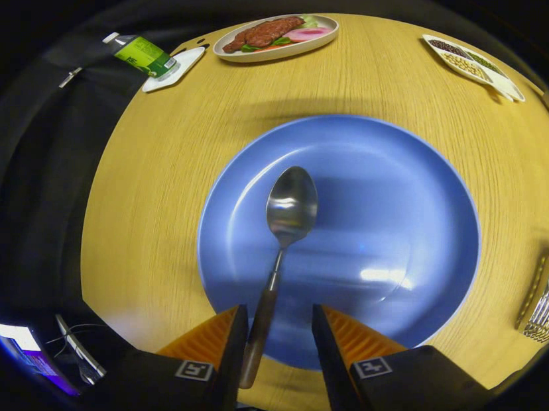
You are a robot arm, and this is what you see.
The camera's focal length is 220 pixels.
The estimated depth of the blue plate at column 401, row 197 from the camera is 14.1 centimeters.
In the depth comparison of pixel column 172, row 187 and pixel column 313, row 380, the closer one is pixel column 313, row 380.
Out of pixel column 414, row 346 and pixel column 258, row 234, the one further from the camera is pixel column 258, row 234.
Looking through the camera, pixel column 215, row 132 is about 22.8 centimeters away.
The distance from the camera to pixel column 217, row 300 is 15.2 centimeters.
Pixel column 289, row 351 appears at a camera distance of 12.7 centimeters.
